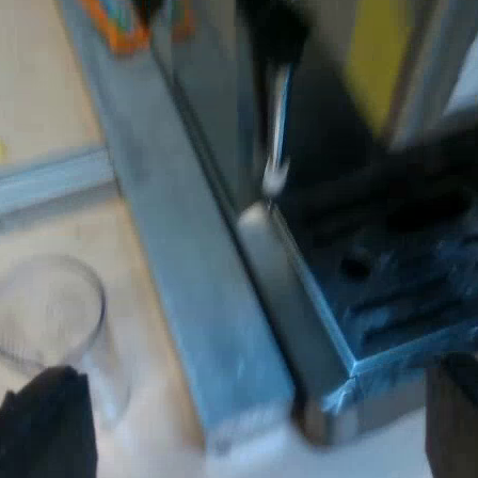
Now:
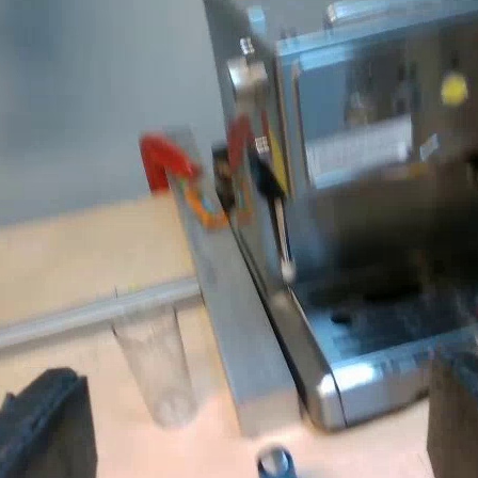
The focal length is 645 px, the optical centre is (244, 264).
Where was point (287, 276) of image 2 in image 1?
[272, 187]
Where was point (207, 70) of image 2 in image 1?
out of view
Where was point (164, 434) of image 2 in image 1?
hidden
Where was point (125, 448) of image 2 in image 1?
hidden
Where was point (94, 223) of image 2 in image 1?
out of view
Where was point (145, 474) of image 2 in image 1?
out of view
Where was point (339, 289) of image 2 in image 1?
[345, 204]
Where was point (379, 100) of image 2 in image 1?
out of view
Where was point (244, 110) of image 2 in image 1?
out of view
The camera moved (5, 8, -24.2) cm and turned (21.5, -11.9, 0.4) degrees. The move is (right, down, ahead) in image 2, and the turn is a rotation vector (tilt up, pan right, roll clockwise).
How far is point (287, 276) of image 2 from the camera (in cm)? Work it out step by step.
In image 1: (272, 187)
Lens distortion: small
Without the rotation = (272, 187) rotated by (-21.5, 11.9, -0.4) degrees = (414, 435)
Disparity in y = 435 - 276 = 159 px
Pixels from centre = 435 - 264 = 171 px
Depth = (focal length * move down - pixels from centre * move ahead) / disparity = (645 * 8 - 171 * (-24.2)) / 159 = (5160 - (-4138.2)) / 159 = 9298.2 / 159 = 58.5 cm
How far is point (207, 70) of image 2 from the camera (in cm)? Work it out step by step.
In image 1: out of view, so can't triangulate
Depth: about 133.8 cm
